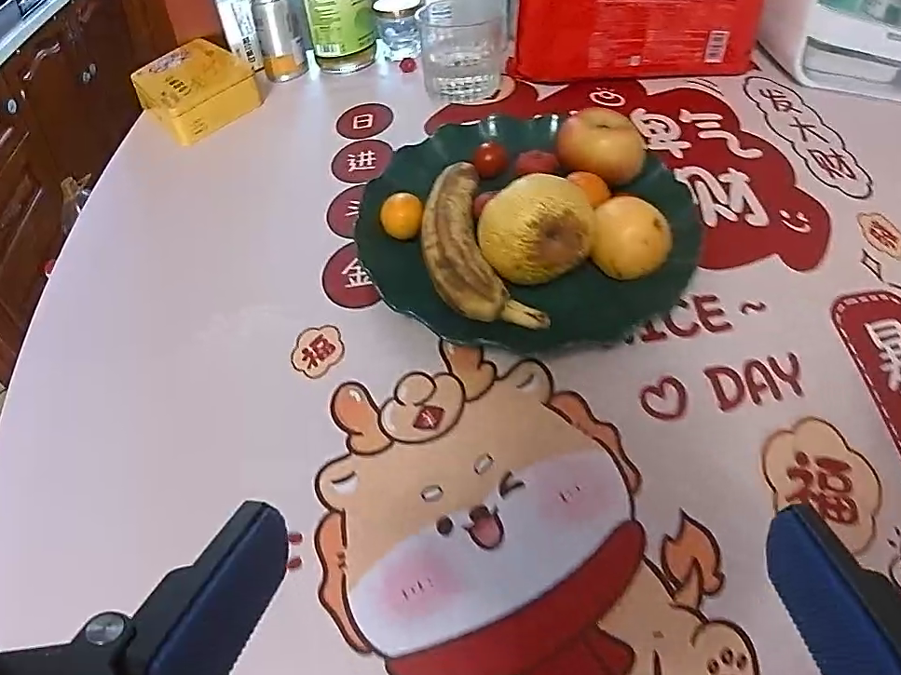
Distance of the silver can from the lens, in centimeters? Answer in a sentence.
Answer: Looking through the camera, the silver can is about 51.2 cm away.
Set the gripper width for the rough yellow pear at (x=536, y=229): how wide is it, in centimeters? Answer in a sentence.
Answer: From the image, the width of the rough yellow pear at (x=536, y=229) is estimated at 7.1 cm.
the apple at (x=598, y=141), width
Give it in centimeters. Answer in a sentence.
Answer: To grasp the apple at (x=598, y=141), the gripper must open about 6.6 cm.
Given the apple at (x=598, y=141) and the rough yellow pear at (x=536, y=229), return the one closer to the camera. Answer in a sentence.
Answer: Of the apple at (x=598, y=141) and the rough yellow pear at (x=536, y=229), the one in front from the camera's view is the rough yellow pear.
